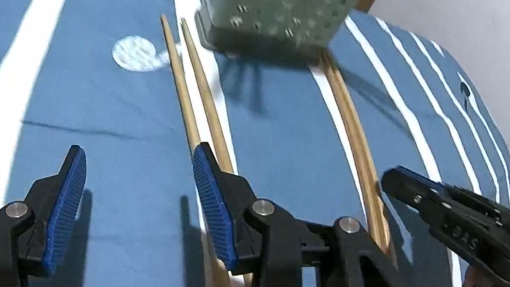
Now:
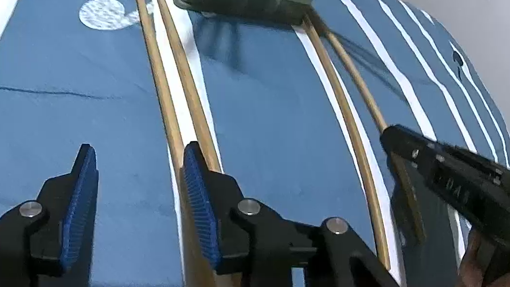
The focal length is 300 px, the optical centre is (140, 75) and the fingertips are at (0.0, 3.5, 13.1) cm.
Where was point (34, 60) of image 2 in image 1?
[72, 98]
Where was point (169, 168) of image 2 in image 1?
[197, 204]
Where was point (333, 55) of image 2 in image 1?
[346, 94]
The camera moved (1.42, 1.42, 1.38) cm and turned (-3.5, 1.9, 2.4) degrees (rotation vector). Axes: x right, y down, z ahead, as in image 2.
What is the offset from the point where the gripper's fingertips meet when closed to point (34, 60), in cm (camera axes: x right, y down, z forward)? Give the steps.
Match in image 1: (72, 98)
Lens distortion: too large to triangulate
Estimated depth ≈ 17.4 cm
Right of the camera ≈ -6.4 cm
Down from the camera ≈ -0.9 cm
From the fingertips = (right, down, depth) - fingertips = (-6.4, -0.9, 17.4) - (0.0, 3.5, 13.1) = (-6.4, -4.4, 4.3) cm
Between the fingers? no
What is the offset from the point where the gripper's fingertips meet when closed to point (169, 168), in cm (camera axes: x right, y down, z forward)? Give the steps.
Match in image 1: (197, 204)
Lens distortion: too large to triangulate
Estimated depth ≈ 14.3 cm
Right of the camera ≈ 1.5 cm
Down from the camera ≈ 4.6 cm
From the fingertips = (right, down, depth) - fingertips = (1.5, 4.6, 14.3) - (0.0, 3.5, 13.1) = (1.5, 1.1, 1.2) cm
Between the fingers? maybe
